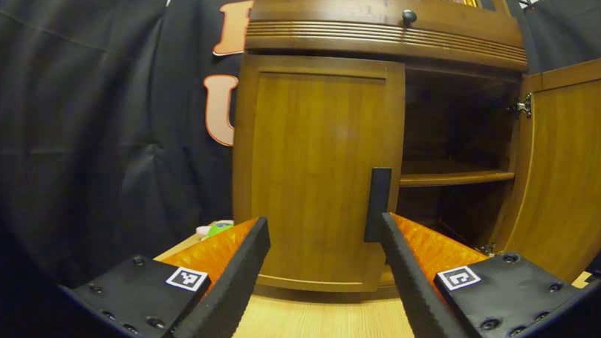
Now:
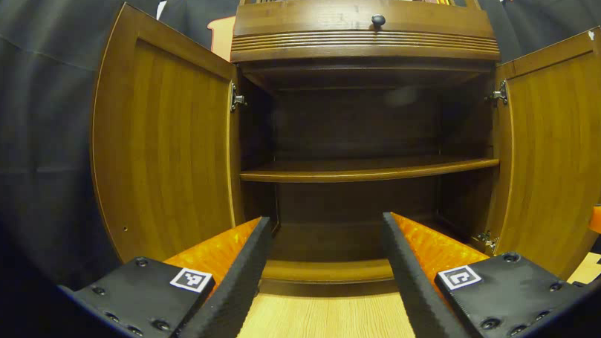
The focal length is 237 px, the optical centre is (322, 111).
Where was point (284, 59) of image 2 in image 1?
[304, 49]
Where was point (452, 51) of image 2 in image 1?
[481, 57]
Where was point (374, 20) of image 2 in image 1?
[405, 15]
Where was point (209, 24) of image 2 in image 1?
[222, 7]
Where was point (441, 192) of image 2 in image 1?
[446, 200]
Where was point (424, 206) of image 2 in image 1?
[427, 211]
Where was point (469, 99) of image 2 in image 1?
[487, 108]
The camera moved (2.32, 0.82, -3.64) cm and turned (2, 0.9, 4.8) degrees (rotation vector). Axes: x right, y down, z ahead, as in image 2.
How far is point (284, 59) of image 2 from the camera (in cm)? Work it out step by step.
Match in image 1: (304, 49)
Lens distortion: too large to triangulate
Depth ≈ 41.3 cm
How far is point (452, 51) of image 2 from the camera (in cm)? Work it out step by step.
Match in image 1: (481, 57)
Lens distortion: too large to triangulate
Depth ≈ 40.1 cm
